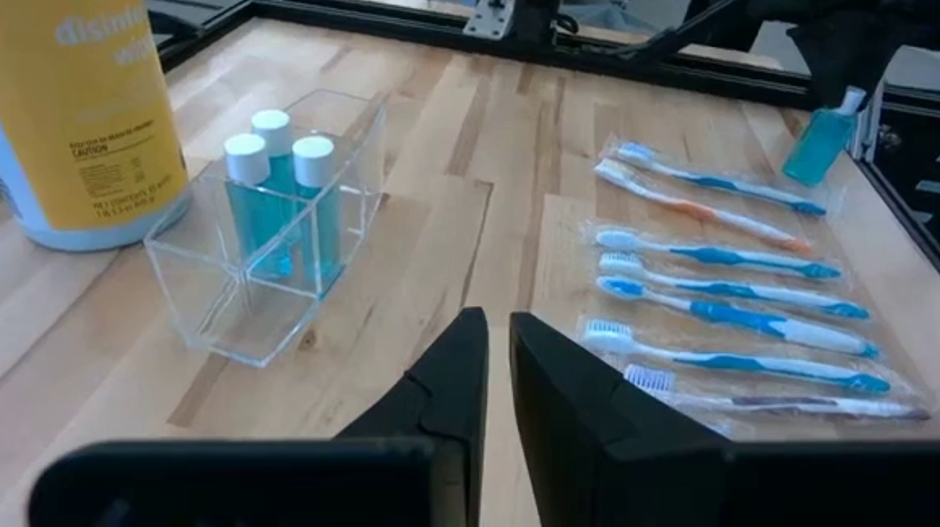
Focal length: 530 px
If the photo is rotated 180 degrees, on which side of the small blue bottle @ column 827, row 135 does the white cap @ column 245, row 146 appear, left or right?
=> Right
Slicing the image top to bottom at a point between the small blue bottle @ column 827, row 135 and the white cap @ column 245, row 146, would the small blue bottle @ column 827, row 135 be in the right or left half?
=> Right
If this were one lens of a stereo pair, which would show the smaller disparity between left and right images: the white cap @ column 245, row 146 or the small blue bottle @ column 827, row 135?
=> The small blue bottle
